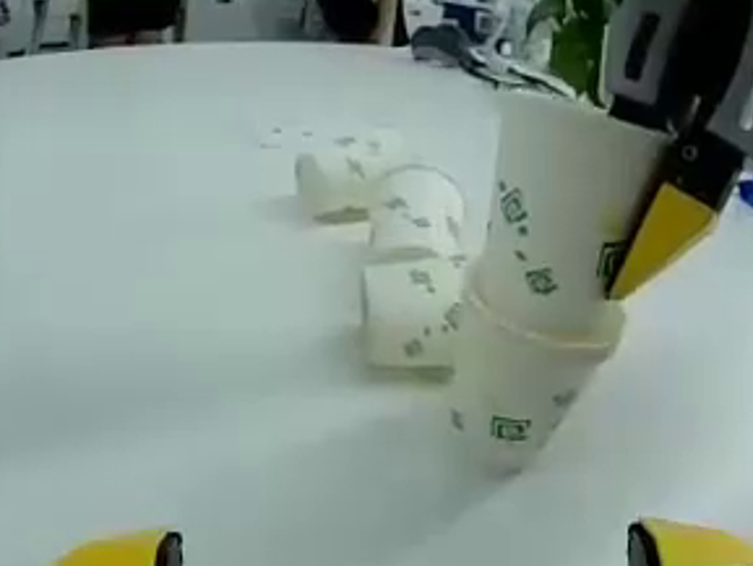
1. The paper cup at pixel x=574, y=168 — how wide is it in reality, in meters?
0.050 m or so.
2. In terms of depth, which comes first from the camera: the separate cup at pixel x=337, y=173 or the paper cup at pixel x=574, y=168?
The paper cup is in front.
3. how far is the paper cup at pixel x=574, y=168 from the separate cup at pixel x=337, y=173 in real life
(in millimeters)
270 mm
